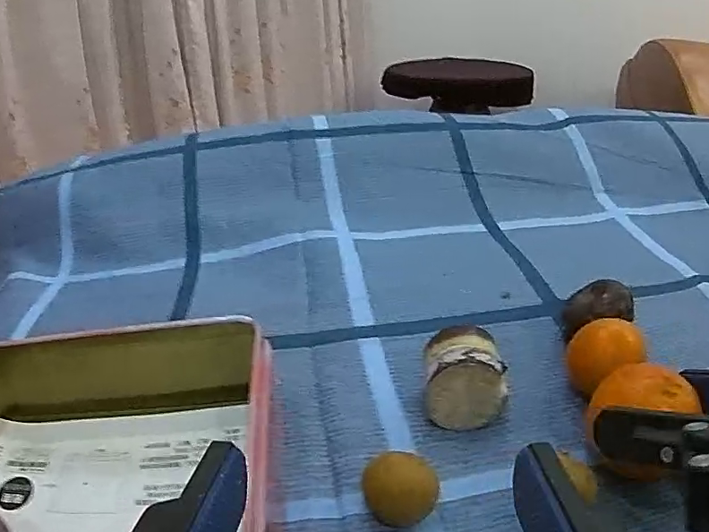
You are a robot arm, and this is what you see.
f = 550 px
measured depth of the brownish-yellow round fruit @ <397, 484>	18 cm
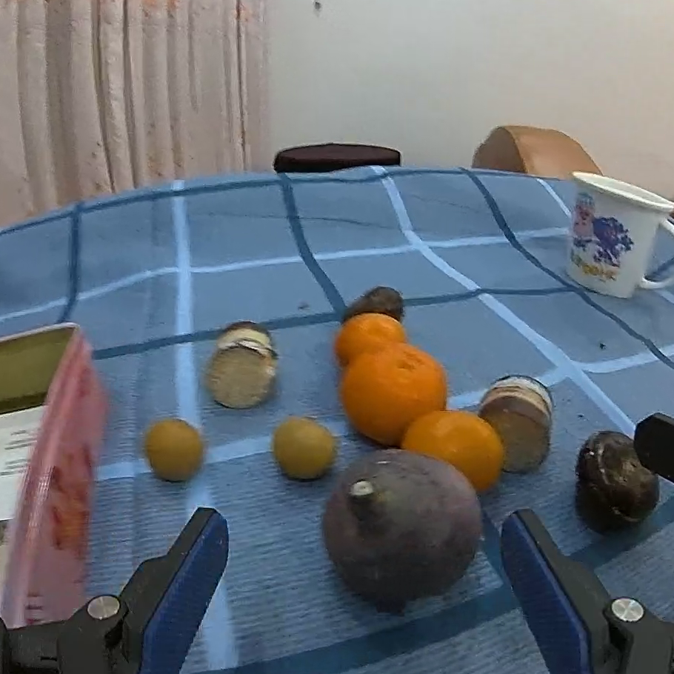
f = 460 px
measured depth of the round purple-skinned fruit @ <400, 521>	12 cm
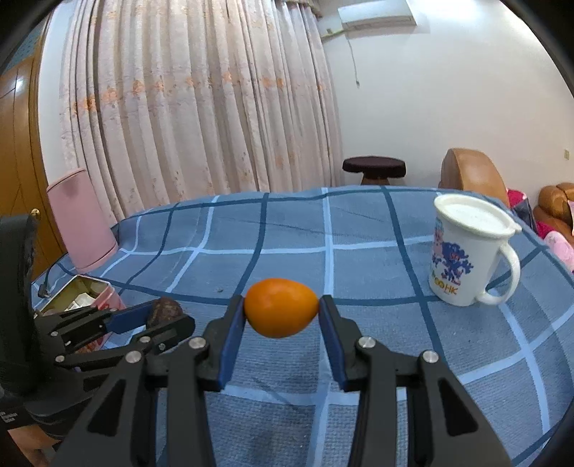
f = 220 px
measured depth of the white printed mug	15 cm
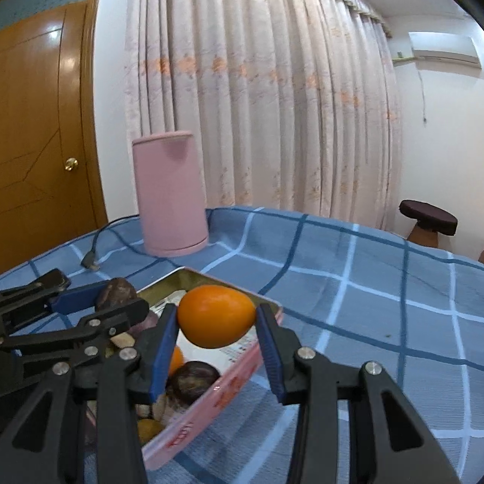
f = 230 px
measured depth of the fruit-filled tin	12 cm
